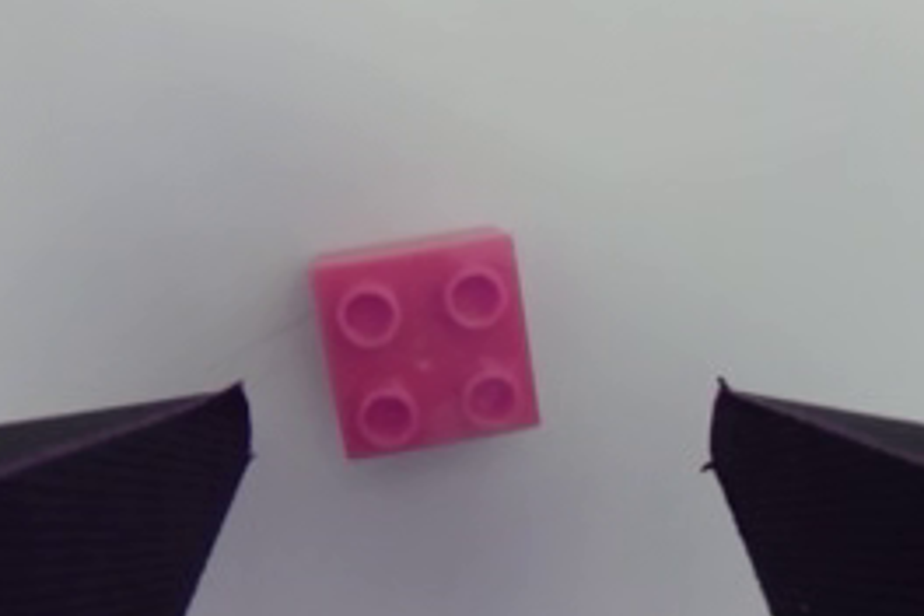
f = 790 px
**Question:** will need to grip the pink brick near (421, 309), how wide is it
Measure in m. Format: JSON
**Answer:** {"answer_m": 0.031}

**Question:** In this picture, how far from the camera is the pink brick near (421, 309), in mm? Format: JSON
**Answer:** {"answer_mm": 119}

